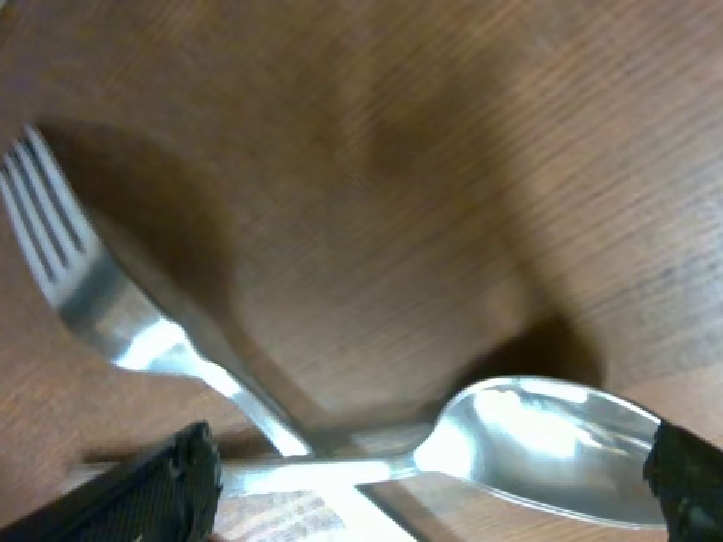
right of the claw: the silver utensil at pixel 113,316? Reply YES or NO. NO
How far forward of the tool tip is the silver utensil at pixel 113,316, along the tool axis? approx. 2.7cm
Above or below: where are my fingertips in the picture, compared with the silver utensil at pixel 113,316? below
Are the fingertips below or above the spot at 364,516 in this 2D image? above
